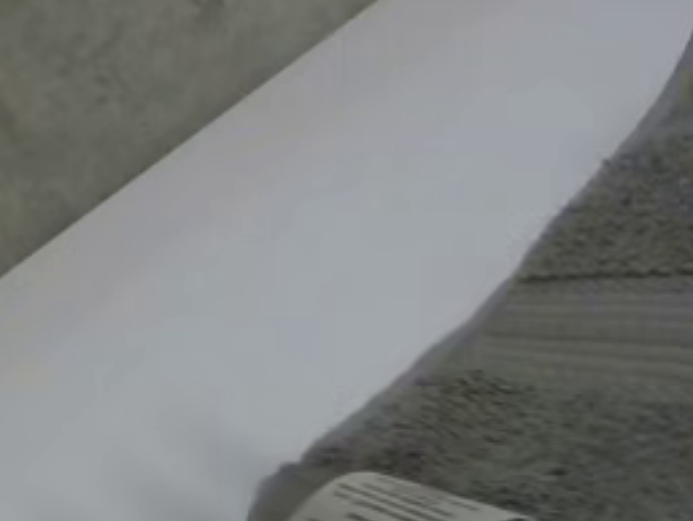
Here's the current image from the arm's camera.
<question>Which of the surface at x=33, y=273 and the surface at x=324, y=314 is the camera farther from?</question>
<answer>the surface at x=33, y=273</answer>
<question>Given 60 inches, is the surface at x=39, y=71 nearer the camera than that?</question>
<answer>yes</answer>
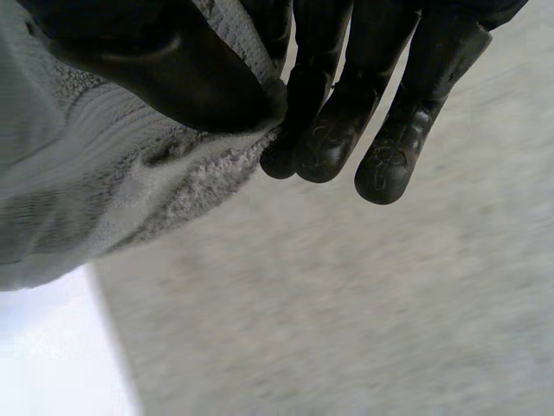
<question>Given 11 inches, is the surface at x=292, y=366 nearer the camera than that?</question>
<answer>no</answer>
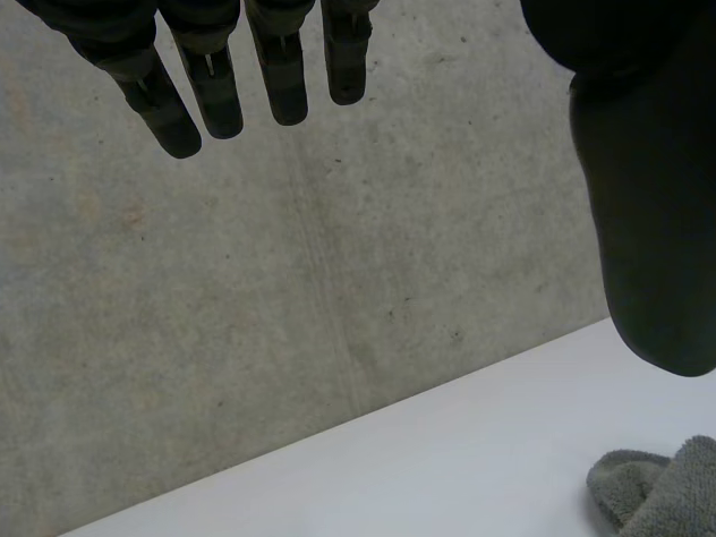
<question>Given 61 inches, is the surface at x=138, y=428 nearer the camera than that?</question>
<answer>yes</answer>
